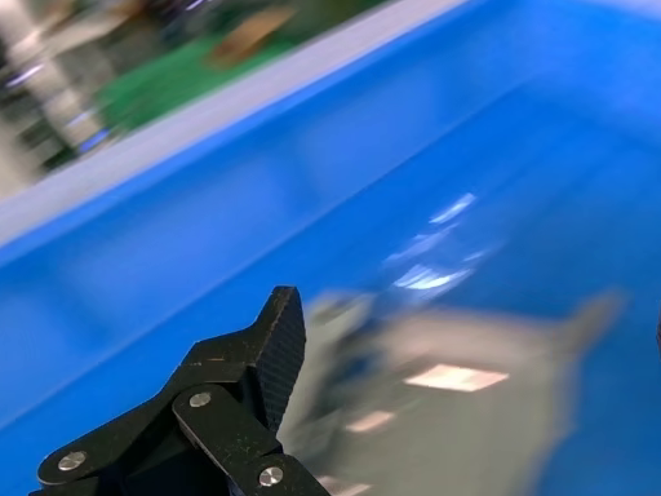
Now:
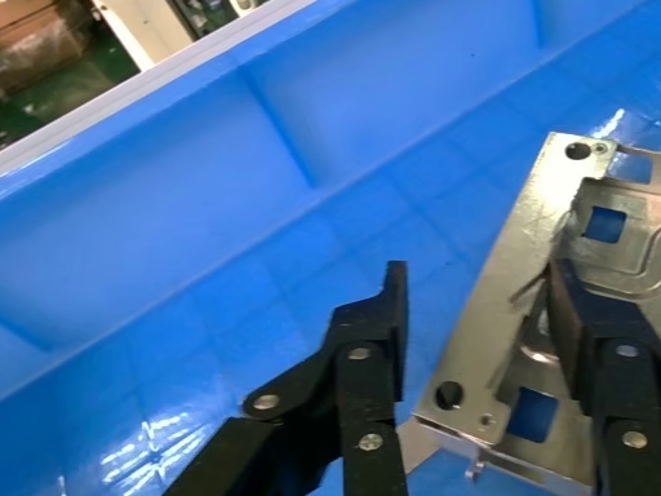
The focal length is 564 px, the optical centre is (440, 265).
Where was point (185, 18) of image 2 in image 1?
[8, 121]
